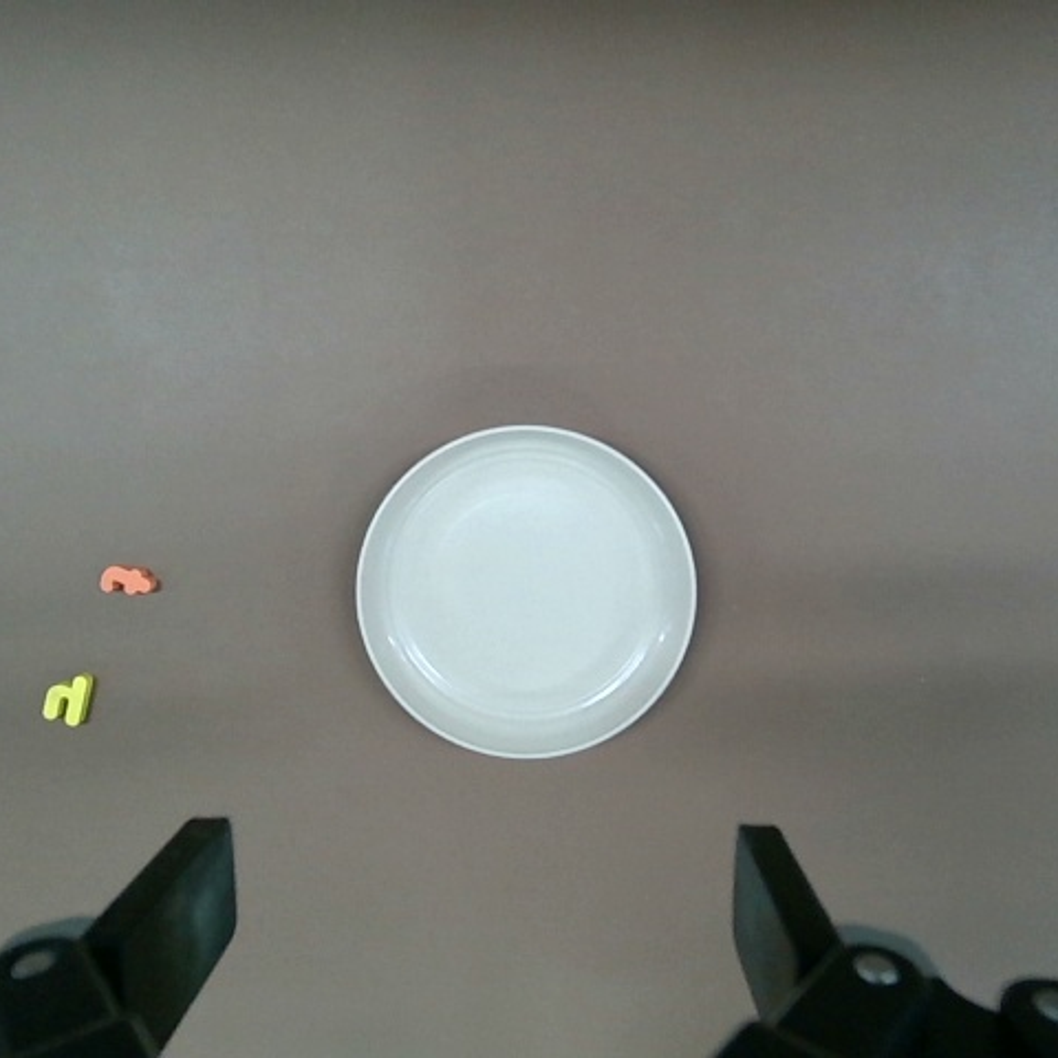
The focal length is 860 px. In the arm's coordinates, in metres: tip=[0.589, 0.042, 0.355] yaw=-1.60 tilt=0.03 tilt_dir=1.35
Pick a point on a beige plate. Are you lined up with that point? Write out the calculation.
Beige plate: pixel (525, 591)
Spot straight below the gripper: (541, 566)
Offset right in the image ≈ -0.010 m
Offset up in the image ≈ -0.015 m
Image right, in the arm's axes = (cos(yaw), sin(yaw)) = (cos(-1.60), sin(-1.60)) = (-0.029, -1.000)
Image up, in the arm's axes = (-sin(yaw), cos(yaw)) = (1.000, -0.029)
Move = offset right × image right + offset up × image up = -0.010 × (-0.029, -1.000) + (-0.015) × (1.000, -0.029) = (-0.015, 0.010) m
New position = tip + move = (0.589, 0.042) + (-0.015, 0.010) = (0.574, 0.052) m
Distance to move = √((-0.015)² + 0.010²) = 0.018 m
Lined up (within 0.02 m)? 0.018 < 0.02, so yes
